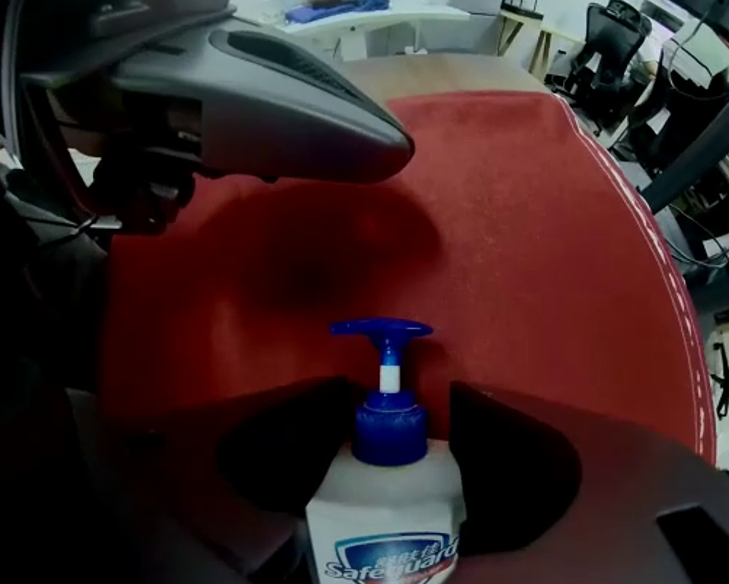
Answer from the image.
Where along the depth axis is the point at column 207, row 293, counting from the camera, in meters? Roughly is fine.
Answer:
0.17m.
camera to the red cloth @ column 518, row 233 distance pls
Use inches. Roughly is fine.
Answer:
5in.
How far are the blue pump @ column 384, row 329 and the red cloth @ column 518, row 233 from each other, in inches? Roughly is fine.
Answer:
5in.
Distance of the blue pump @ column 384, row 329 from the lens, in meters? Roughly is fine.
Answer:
0.09m.
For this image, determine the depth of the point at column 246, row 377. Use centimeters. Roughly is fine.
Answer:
15cm.
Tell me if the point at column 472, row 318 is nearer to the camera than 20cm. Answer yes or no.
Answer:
Yes.
